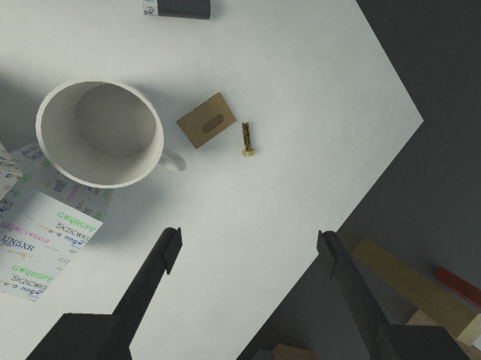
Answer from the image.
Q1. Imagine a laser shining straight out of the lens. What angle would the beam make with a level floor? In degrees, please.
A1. About 61°

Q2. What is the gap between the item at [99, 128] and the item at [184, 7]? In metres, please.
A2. About 0.073m

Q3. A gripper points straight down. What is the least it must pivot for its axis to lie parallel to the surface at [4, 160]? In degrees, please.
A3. About 0°

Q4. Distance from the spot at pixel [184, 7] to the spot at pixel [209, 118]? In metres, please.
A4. About 0.118m

